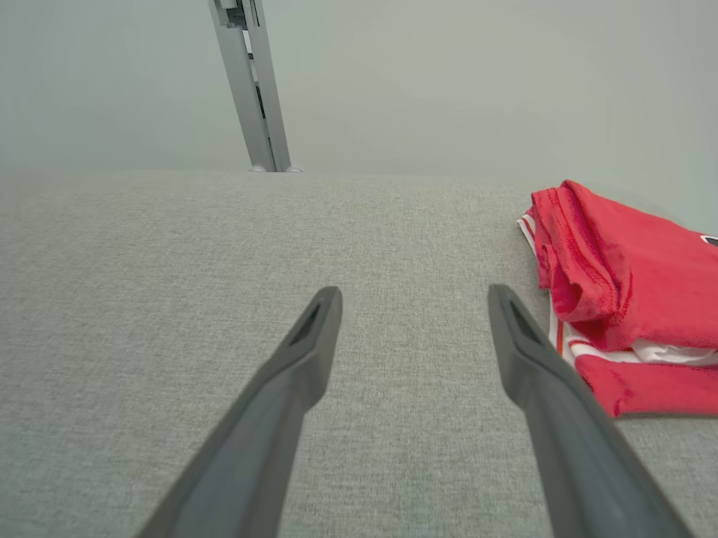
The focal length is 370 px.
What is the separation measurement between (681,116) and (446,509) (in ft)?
2.446

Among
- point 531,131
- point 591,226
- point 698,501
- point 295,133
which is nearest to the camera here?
point 698,501

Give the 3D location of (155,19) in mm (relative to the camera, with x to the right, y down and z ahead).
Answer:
(-314, -388, 591)

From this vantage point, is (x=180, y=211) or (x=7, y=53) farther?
(x=7, y=53)

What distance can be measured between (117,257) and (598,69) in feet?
2.233

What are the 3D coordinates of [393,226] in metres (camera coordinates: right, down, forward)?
(0.030, -0.035, 0.305)

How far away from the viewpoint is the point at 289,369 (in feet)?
0.261

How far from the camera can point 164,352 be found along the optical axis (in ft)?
0.707

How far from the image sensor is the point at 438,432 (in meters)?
0.172

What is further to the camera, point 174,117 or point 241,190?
point 174,117

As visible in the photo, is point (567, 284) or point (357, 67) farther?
point (357, 67)

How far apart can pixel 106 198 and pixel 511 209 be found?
1.241 ft

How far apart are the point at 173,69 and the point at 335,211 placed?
50.5cm

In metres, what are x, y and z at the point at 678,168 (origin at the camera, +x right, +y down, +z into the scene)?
(0.591, -0.187, 0.608)

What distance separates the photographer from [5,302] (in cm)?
25.5

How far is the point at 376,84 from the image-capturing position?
23.67 inches

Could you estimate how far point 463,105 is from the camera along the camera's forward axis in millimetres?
601

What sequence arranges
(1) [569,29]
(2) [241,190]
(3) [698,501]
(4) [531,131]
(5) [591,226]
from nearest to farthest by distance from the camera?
(3) [698,501] < (5) [591,226] < (2) [241,190] < (1) [569,29] < (4) [531,131]

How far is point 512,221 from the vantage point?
12.29 inches

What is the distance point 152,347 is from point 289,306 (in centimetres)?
7.7

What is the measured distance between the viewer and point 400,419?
178 millimetres

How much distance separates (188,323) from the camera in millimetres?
231

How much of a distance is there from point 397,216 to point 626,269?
0.181m
